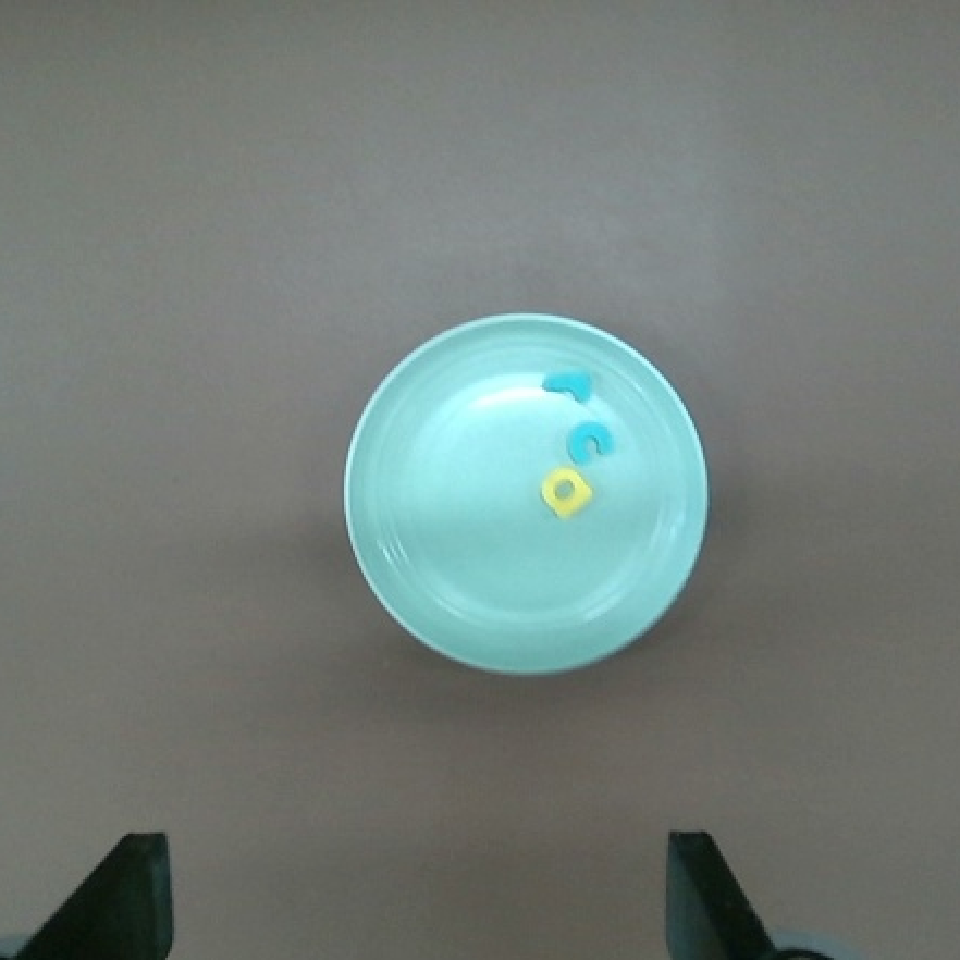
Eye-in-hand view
The smooth mint-green plate @ (519,575) — how wide is it in reality?
(1) 20cm
(2) 91cm
(3) 42cm
1

Please tell me the depth of the smooth mint-green plate @ (519,575) as seen from the camera.
(1) 48cm
(2) 122cm
(3) 77cm
(4) 195cm
1

